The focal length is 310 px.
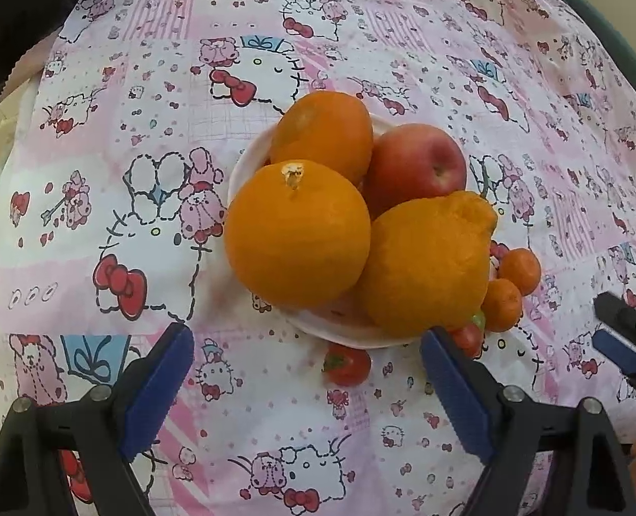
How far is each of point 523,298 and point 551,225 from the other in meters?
0.11

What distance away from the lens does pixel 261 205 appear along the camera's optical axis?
0.480 ft

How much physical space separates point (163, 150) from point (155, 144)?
0.40 inches

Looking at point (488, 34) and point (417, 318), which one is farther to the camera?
point (488, 34)

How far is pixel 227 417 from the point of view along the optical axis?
0.575ft

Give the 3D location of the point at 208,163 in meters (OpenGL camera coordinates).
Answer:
(-0.087, 0.074, -0.230)

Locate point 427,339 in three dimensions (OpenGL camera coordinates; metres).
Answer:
(0.041, -0.031, -0.111)

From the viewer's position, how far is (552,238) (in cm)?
29.1

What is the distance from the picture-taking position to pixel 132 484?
0.04 meters

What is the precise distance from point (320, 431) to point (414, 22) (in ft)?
1.75

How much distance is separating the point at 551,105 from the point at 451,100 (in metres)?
0.27

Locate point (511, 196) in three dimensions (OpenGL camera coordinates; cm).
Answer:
(21.8, 6.6, -29.9)

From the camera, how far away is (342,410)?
0.20 metres

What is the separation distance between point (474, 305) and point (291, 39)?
1.118 feet

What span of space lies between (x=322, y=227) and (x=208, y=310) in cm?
9.8

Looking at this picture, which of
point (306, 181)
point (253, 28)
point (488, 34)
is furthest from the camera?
point (488, 34)

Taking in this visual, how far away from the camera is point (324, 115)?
18.8cm

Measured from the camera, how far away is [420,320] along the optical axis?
0.17 metres

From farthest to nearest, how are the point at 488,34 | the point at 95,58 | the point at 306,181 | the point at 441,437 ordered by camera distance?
the point at 488,34 > the point at 95,58 > the point at 441,437 > the point at 306,181

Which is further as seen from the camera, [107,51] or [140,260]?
[107,51]

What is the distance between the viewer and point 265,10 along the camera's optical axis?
31.4cm

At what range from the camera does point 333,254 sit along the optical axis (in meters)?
0.15
